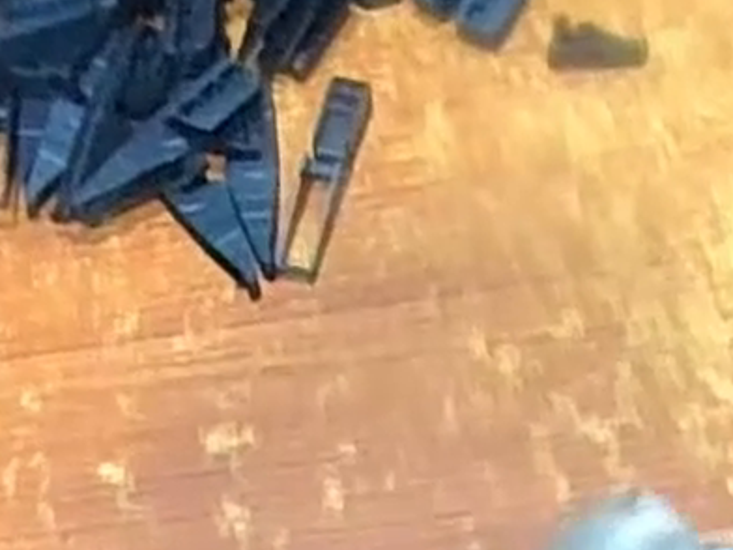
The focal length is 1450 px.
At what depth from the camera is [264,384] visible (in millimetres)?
404

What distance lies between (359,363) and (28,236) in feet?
0.355

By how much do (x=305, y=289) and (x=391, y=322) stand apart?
27 mm

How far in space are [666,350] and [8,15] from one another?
0.222m

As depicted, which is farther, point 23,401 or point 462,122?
point 462,122

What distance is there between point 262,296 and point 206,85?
0.221 ft

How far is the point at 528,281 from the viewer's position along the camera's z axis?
0.415 meters

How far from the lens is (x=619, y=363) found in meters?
0.401

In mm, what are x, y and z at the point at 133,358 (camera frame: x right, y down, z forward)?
(-66, 24, 411)

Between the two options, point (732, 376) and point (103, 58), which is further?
point (103, 58)

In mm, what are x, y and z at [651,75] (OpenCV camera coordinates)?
(89, -62, 456)

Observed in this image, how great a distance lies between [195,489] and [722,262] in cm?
16.3

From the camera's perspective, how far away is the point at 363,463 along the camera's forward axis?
1.275 feet

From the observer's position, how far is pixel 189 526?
38.0cm

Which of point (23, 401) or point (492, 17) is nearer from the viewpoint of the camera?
point (23, 401)

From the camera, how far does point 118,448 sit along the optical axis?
396 millimetres

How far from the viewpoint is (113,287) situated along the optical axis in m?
0.424

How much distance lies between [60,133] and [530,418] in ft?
0.545

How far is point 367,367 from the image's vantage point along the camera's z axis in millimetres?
405

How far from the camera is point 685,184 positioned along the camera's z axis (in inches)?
17.01

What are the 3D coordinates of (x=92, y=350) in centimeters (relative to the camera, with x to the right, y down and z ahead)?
(-7.8, 2.2, 41.2)
